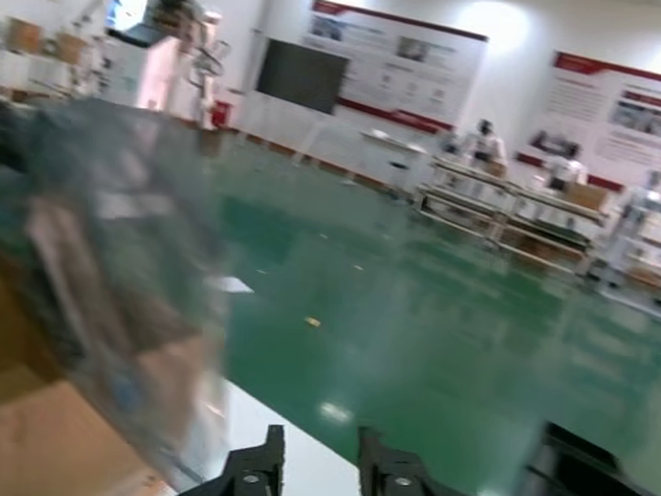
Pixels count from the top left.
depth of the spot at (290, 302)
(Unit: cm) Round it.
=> It's roughly 298 centimeters from the lens.
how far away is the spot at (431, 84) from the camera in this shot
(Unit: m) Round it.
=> Maybe 6.60 meters.
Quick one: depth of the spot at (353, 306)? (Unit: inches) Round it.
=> Its depth is about 127 inches.
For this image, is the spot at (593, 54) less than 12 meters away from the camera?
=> yes
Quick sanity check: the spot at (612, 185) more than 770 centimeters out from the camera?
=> no
